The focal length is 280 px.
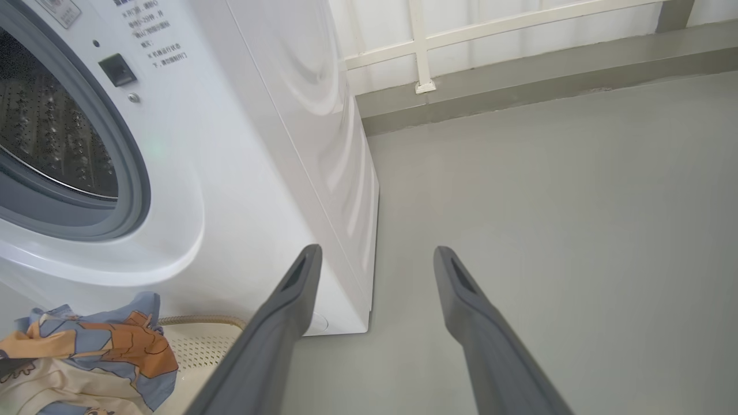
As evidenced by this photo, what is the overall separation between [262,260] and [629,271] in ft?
1.786

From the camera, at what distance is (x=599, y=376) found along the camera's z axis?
34.9cm

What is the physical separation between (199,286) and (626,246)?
0.671 metres

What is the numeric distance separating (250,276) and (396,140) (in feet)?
2.340

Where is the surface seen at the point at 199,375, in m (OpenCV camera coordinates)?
(-0.295, 0.293, 0.486)

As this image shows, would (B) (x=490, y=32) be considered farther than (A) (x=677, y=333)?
Yes

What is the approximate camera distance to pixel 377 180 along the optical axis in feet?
2.529

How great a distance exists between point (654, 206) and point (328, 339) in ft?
2.083

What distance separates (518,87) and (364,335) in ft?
2.770

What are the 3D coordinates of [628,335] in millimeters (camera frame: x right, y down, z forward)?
(350, 173, 372)

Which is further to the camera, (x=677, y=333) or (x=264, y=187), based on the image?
(x=677, y=333)

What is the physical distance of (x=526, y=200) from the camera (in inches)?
23.85

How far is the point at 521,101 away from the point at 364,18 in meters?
0.572

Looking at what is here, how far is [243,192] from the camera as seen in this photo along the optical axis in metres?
0.276

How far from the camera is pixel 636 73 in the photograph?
0.801 metres

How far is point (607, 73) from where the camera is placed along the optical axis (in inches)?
32.06

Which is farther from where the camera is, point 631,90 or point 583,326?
point 631,90

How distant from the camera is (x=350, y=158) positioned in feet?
1.665

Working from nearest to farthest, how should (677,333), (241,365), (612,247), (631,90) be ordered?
(241,365) → (677,333) → (612,247) → (631,90)

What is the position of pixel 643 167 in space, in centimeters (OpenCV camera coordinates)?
(57.7, -8.3, 58.2)

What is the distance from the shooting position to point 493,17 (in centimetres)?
90.3

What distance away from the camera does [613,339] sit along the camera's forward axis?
375 mm

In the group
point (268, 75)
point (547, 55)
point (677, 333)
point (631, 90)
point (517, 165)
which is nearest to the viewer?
point (268, 75)
